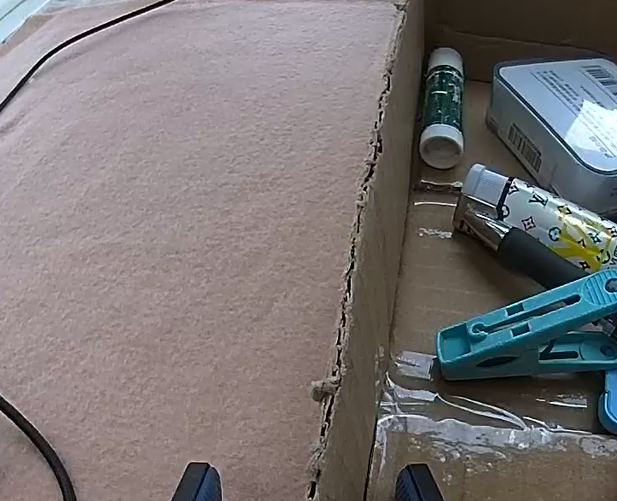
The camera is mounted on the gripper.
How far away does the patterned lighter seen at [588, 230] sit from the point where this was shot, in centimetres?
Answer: 14.8 cm
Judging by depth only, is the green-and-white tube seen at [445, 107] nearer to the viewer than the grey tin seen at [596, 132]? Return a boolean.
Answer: False
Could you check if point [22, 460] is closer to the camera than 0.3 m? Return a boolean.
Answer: True
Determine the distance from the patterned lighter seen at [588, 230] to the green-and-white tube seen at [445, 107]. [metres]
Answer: 0.071 m
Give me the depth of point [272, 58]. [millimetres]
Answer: 261 mm
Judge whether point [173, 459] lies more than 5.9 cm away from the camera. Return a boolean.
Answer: True
